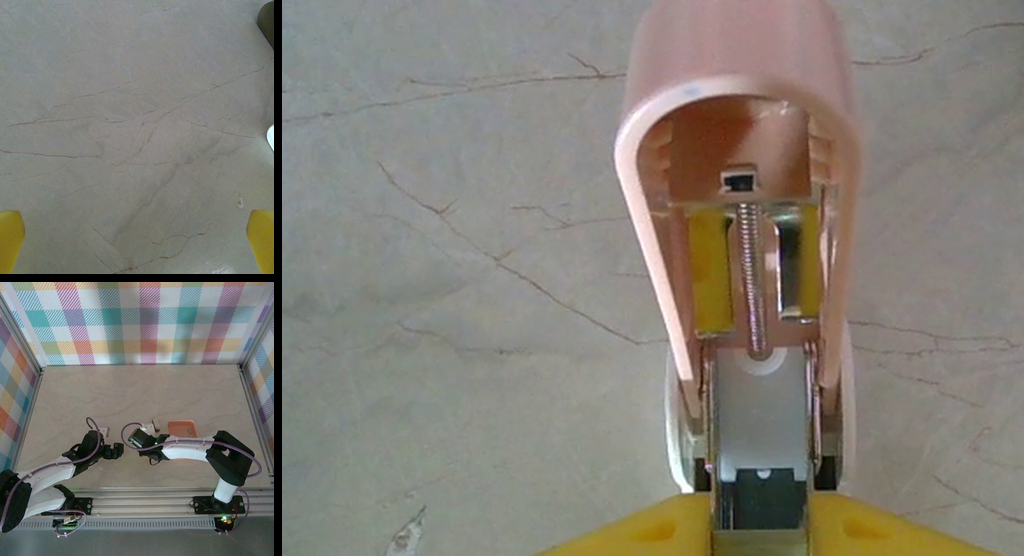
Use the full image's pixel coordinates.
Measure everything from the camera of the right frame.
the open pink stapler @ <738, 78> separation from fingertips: 63 mm
